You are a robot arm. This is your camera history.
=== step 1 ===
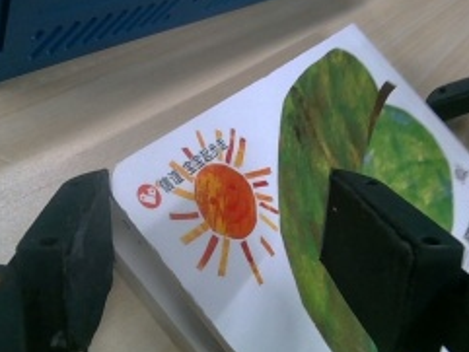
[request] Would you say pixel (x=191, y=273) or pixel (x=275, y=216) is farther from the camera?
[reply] Pixel (x=275, y=216).
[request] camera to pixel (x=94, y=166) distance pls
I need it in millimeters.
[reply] Approx. 130 mm.
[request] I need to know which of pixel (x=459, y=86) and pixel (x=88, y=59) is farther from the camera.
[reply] Pixel (x=459, y=86).
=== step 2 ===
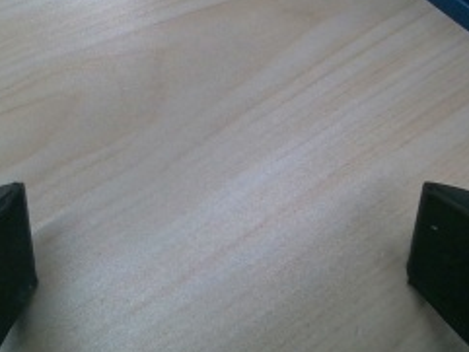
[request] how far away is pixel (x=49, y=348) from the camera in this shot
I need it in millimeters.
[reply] Approx. 89 mm.
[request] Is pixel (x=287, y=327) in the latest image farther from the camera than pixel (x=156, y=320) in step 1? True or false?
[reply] False.
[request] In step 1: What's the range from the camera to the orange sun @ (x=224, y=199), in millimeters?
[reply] Approx. 138 mm.
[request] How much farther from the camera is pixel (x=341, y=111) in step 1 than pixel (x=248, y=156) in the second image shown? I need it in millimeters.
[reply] 75 mm.
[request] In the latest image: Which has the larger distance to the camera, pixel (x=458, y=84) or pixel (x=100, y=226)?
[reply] Pixel (x=458, y=84).
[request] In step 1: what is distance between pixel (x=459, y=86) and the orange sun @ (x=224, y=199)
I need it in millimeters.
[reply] Approx. 168 mm.
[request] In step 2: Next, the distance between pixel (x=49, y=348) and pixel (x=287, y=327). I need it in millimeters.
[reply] Approx. 53 mm.
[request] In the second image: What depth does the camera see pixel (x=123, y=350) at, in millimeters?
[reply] Approx. 91 mm.
